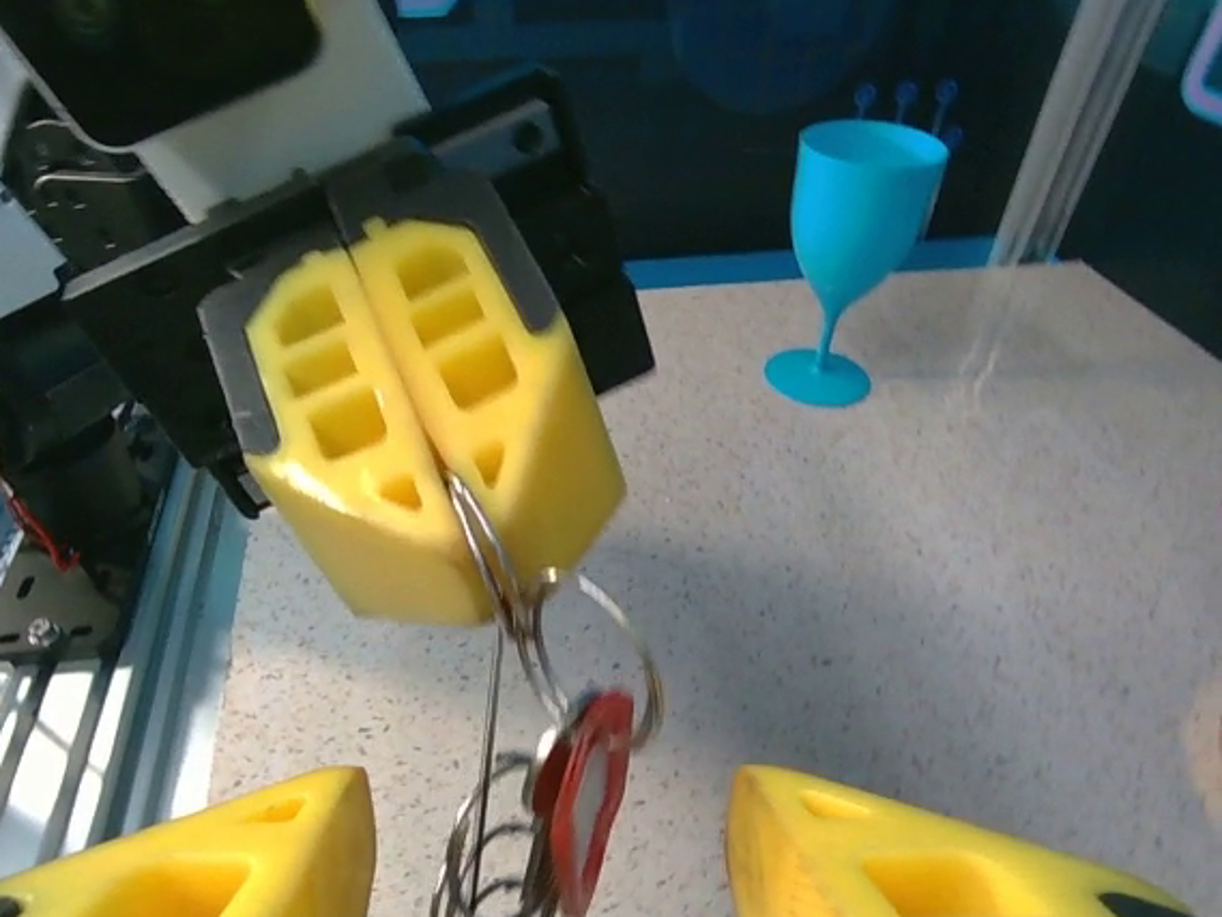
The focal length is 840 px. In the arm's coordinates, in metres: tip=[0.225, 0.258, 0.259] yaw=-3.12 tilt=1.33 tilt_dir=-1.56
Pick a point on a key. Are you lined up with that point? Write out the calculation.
Key: pixel (583, 804)
Going straight down, the gripper lands at: (548, 847)
Gap right in the image ≈ 0.004 m
Gap up in the image ≈ 0.006 m
Image right, in the arm's axes = (cos(yaw), sin(yaw)) = (cos(-3.12), sin(-3.12)) = (-1.000, -0.022)
Image up, in the arm's axes = (-sin(yaw), cos(yaw)) = (0.022, -1.000)
Move = gap right × image right + gap up × image up = 0.004 × (-1.000, -0.022) + 0.006 × (0.022, -1.000) = (-0.004, -0.006) m
New position = tip + move = (0.225, 0.258) + (-0.004, -0.006) = (0.221, 0.252) m
Distance to move = √((-0.004)² + (-0.006)²) = 0.007 m
Lined up (within 0.02 m)? 0.007 < 0.02, so yes
